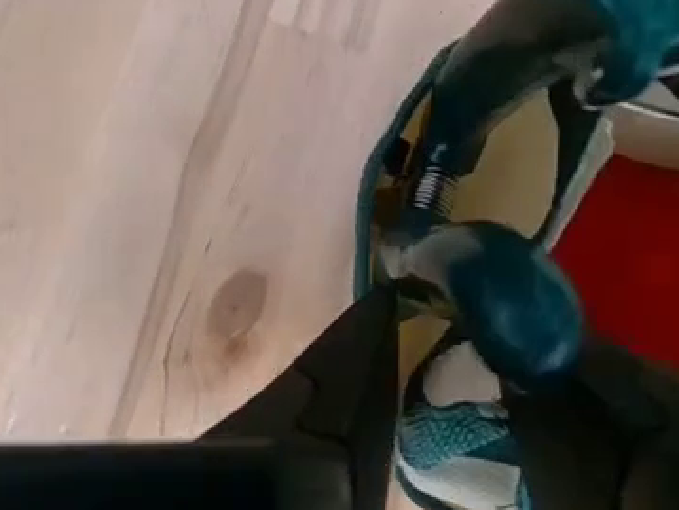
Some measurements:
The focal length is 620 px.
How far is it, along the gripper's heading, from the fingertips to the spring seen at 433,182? Estimated 0.9 centimetres.
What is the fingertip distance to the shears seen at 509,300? That's about 3.0 centimetres.
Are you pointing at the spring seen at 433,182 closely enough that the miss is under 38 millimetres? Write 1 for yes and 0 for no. 1
